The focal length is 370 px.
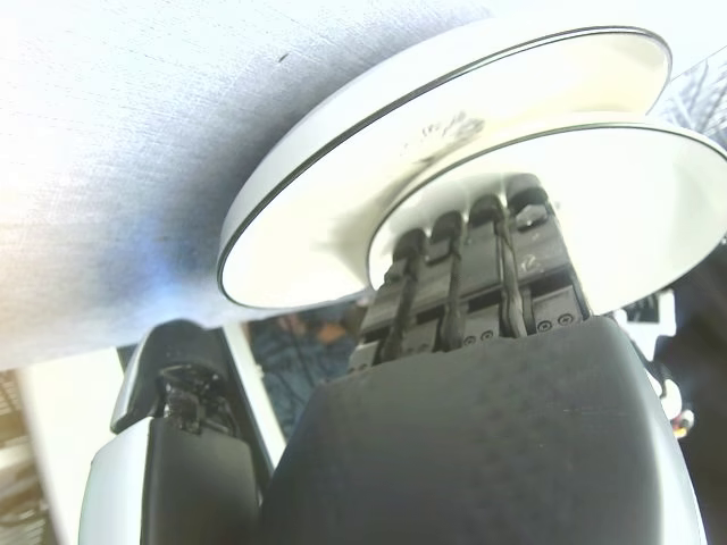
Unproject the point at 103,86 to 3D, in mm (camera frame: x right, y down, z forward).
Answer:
(-62, -44, 80)

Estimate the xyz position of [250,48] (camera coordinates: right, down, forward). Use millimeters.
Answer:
(-32, -57, 87)

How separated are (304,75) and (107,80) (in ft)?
0.150

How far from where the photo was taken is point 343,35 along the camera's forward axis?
9.5 centimetres

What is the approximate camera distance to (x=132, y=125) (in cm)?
9.3

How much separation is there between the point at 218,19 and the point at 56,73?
34 millimetres

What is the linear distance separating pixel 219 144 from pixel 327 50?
43 mm

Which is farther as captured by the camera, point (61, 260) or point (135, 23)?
point (61, 260)

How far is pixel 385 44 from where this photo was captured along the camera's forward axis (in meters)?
0.102

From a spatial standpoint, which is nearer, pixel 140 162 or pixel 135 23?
pixel 135 23

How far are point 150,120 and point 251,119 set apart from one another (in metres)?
0.026

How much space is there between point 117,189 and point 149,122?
0.030m

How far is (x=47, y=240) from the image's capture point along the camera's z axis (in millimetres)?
119

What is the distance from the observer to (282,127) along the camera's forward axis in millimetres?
117

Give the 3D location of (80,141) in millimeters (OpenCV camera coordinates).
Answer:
(-76, -37, 91)

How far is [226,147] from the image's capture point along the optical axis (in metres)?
0.115

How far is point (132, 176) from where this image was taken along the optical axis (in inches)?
4.33

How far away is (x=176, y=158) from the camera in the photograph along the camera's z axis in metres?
0.110

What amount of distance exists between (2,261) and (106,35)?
9.4cm

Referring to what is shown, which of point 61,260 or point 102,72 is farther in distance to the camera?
point 61,260

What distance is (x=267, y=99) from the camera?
104 mm
